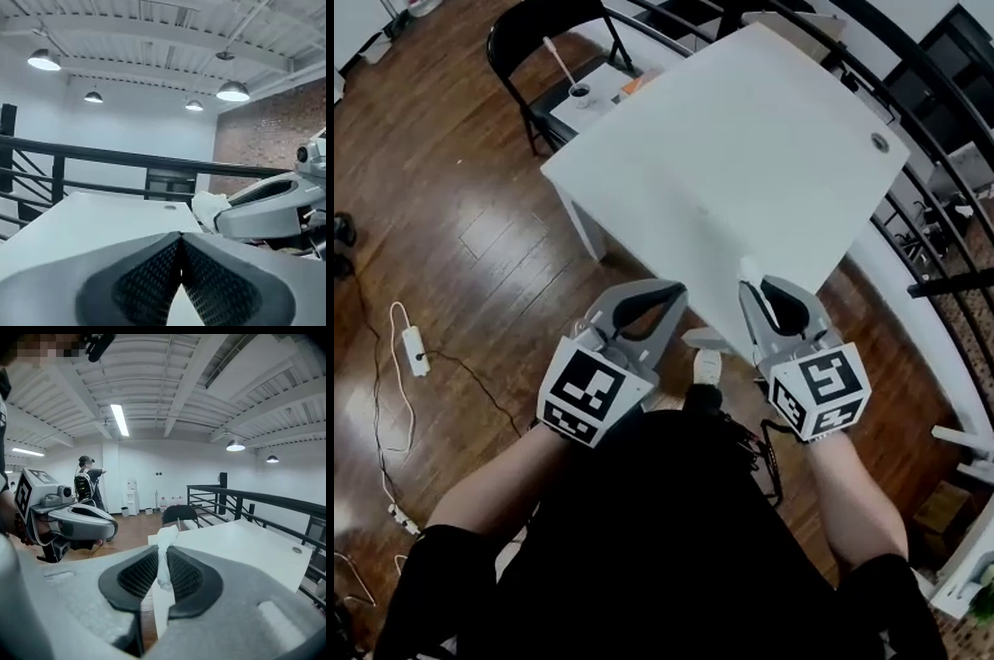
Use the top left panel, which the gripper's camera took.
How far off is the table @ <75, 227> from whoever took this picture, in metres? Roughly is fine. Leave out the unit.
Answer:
0.58
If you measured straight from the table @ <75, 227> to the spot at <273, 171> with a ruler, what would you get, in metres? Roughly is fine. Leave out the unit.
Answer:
1.24
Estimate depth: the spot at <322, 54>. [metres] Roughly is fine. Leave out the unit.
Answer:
1.83
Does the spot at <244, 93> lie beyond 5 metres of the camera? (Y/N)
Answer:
N.
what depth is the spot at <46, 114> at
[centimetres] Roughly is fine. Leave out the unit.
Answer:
440
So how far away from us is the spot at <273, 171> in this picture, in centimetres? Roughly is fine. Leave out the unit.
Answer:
116
